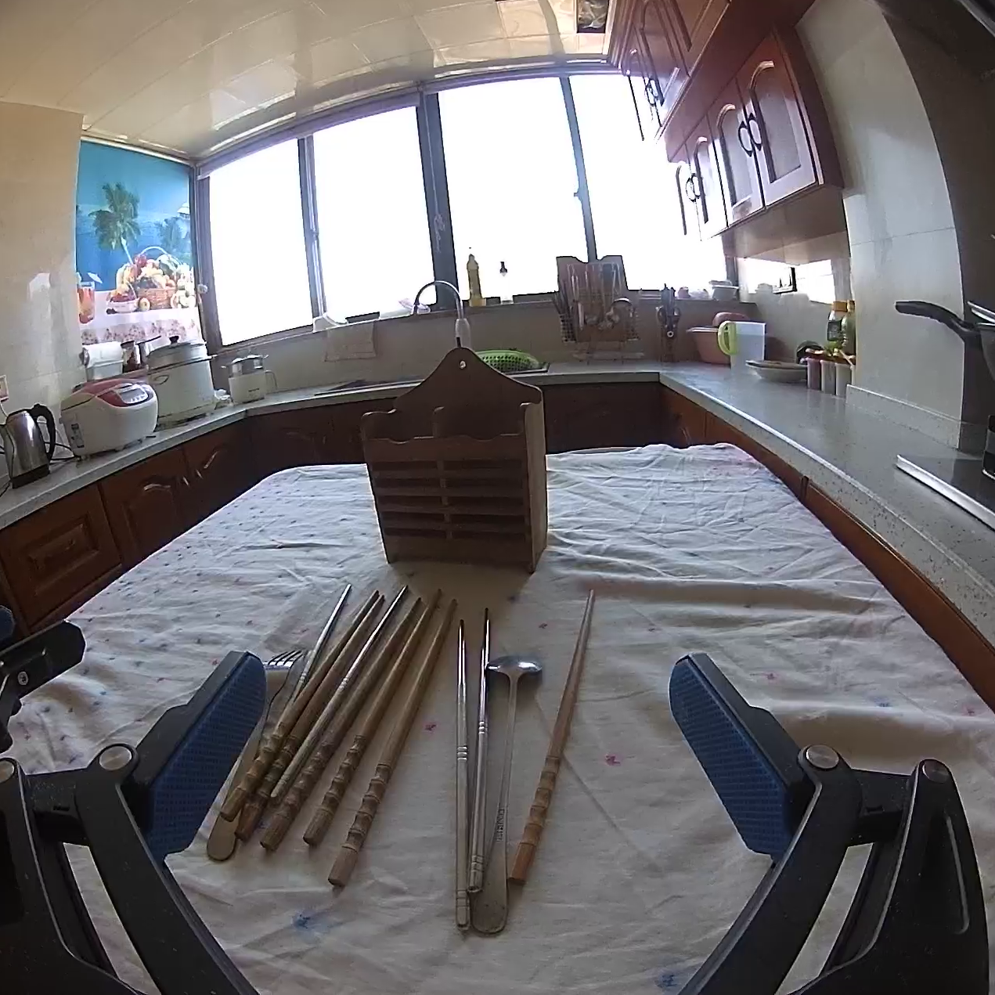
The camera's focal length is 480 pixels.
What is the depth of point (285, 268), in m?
2.105
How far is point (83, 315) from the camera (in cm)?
139.1
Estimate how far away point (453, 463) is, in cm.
38.9
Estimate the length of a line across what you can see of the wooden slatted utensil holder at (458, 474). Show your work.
Real span: about 19.2 cm
Opposite edges: (451, 351), (456, 562)
Span in pixels = sqrt((456 - 451)^2 + (562 - 351)^2) = 211 px
